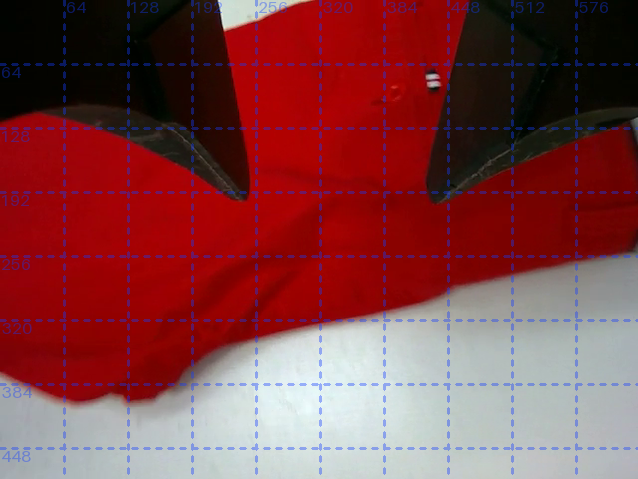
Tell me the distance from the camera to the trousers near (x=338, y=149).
244 mm

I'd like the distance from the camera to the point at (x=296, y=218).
242 mm

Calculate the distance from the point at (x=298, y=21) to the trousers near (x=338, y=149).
116 mm

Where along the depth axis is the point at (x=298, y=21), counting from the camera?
287 mm

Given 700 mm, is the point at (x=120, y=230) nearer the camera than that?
yes

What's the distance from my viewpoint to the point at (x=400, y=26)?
251 mm

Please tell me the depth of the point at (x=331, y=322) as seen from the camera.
235 mm

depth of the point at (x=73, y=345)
269 mm

